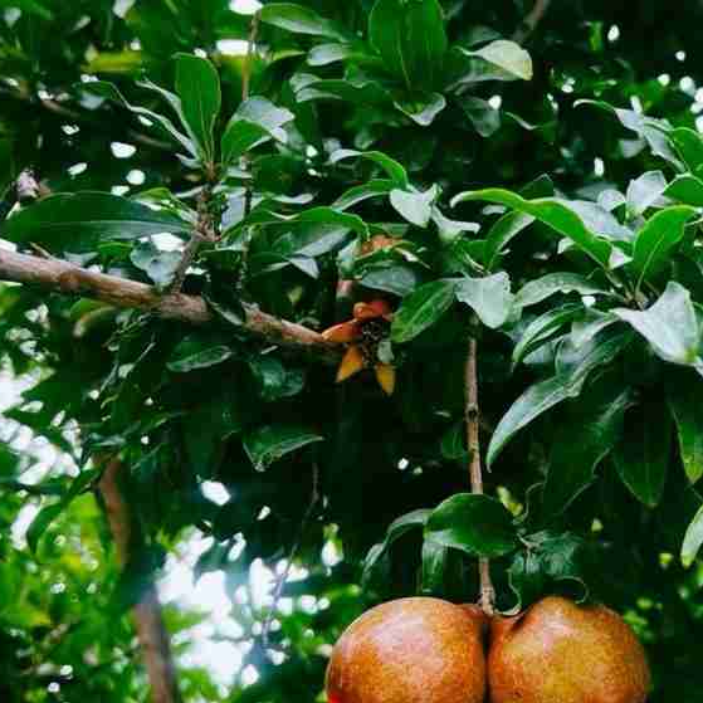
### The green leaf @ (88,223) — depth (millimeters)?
~587 millimeters

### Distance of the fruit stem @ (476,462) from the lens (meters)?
~0.587 meters

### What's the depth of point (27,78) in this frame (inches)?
~31.6 inches

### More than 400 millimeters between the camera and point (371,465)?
yep

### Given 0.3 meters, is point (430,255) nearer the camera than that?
nope

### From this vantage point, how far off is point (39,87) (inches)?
~32.0 inches

